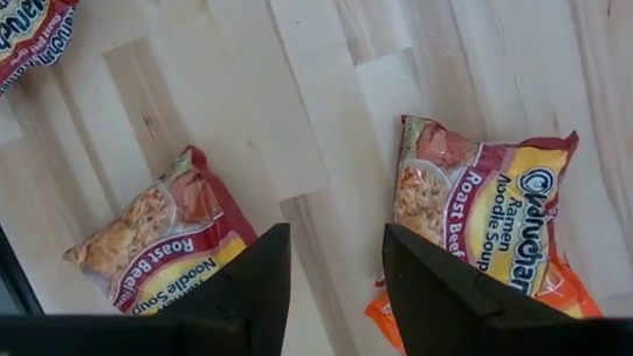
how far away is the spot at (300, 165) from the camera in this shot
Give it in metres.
0.296 m

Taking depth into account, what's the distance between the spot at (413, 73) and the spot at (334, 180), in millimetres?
101 mm

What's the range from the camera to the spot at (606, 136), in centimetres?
29.2 cm

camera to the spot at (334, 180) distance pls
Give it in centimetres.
29.9 cm

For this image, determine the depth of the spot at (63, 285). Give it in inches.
12.2 in

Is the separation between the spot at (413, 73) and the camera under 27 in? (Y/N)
Y

